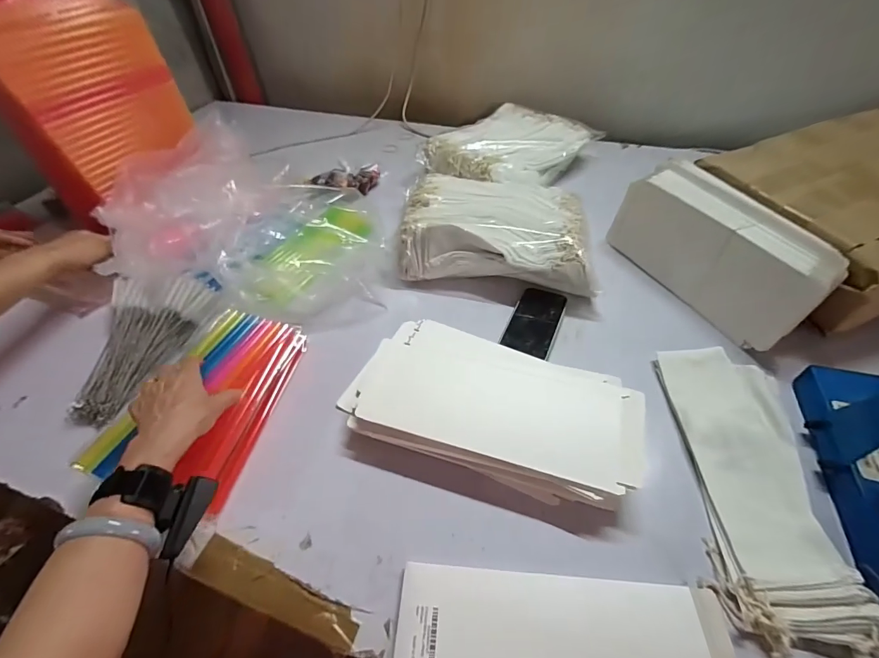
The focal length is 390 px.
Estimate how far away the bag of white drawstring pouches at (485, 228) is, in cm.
75.3
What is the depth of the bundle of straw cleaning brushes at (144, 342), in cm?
61.4
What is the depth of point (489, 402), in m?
0.486
